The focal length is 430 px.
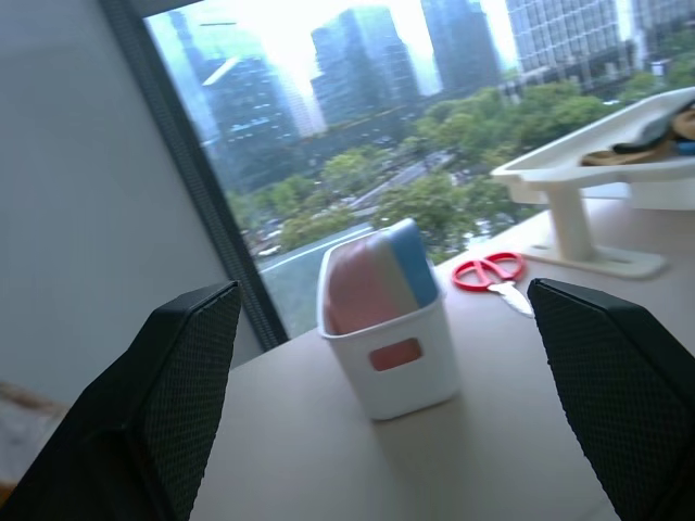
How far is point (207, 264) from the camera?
2.750 ft

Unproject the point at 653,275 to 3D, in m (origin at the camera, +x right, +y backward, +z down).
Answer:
(0.304, -0.420, 0.013)

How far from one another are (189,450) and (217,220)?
0.81 metres

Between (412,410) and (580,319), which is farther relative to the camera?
(412,410)

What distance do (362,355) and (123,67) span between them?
710mm

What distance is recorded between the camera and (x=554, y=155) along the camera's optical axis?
0.59 m

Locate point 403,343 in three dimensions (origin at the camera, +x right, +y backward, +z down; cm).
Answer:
(4.4, -33.6, 6.4)

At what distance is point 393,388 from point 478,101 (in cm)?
90.8

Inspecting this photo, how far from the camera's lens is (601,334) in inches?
2.97

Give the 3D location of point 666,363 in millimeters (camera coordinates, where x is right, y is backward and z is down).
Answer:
(47, -63, 15)

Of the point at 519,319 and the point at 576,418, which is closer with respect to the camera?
the point at 576,418

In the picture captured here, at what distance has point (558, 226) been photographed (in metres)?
0.50

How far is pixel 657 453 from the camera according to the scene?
6.2cm

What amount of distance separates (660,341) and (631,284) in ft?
1.39

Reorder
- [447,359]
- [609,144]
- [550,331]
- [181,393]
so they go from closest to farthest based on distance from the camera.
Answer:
[181,393]
[550,331]
[447,359]
[609,144]

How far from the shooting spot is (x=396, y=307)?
339 millimetres

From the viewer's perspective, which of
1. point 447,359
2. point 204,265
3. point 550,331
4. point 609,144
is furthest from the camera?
point 204,265

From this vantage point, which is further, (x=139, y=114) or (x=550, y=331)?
(x=139, y=114)

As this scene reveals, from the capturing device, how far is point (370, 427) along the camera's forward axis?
0.36 meters

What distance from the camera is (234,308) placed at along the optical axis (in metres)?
0.09

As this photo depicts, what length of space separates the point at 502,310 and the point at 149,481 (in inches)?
17.51

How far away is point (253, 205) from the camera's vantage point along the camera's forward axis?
91.1cm

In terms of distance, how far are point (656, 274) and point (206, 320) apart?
478 mm
